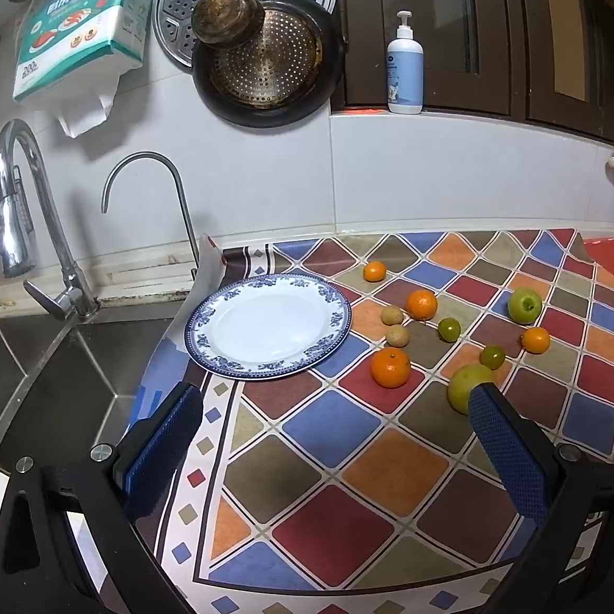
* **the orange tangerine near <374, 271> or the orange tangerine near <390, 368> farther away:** the orange tangerine near <374, 271>
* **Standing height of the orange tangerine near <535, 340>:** 3 centimetres
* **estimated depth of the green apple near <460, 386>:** 27 centimetres
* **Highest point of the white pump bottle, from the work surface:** 40 centimetres
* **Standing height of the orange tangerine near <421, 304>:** 4 centimetres
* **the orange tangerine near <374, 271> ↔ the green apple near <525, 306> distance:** 23 centimetres
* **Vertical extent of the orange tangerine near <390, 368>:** 3 centimetres
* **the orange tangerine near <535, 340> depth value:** 33 centimetres
